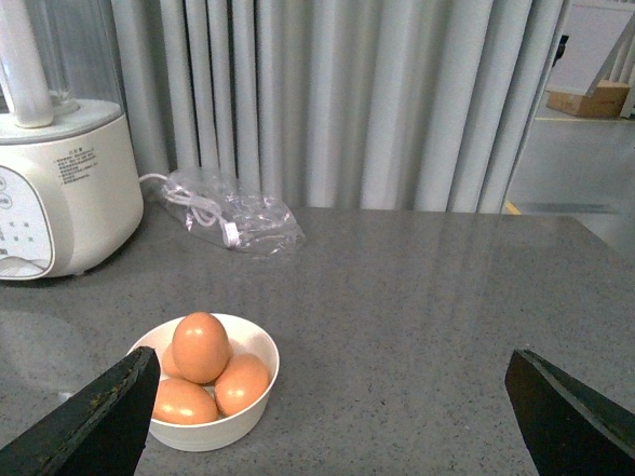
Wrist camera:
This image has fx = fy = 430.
How far ahead along the tool axis is the egg at (201, 345) from the TCP? Tell me briefly. Answer: 15.9 cm from the fingertips.
How far ahead along the tool axis is the bowl at (215, 435) from the TCP? Tell me briefly. Answer: 11.9 cm from the fingertips.
To aim the TCP right at the bowl at (215, 435), is that up or down in the image? Tell me briefly. Answer: Down, as the camera sees it.
